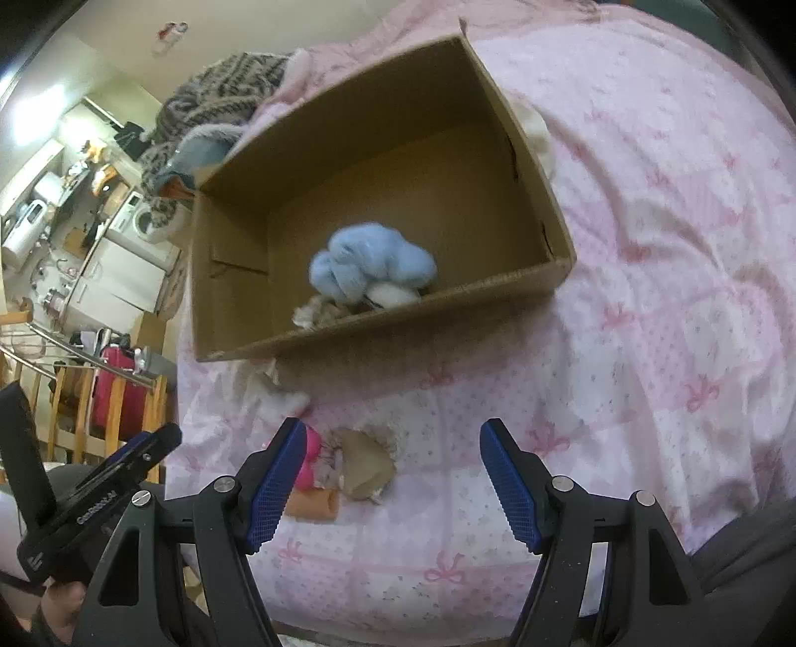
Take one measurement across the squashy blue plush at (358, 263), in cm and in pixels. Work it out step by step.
True span ~ 8.5 cm
Opposite edges: (309, 275), (421, 248)
Span in the image = sqrt((421 - 309)**2 + (275 - 248)**2) = 115 px
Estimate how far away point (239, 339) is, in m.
0.274
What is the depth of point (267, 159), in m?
0.233
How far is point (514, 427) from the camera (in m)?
0.172
